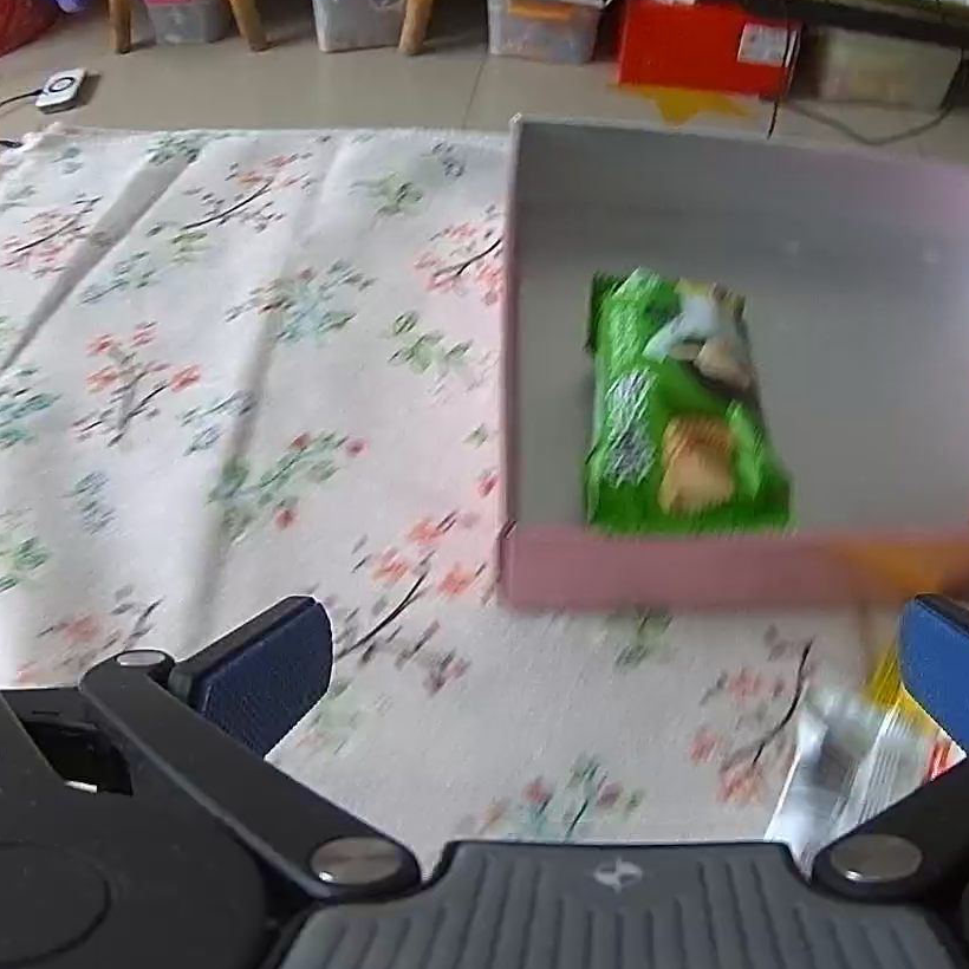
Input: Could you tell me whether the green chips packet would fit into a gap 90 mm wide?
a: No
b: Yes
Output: b: Yes
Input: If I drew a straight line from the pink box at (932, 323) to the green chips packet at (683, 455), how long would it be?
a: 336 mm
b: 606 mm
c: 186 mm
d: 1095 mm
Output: c: 186 mm
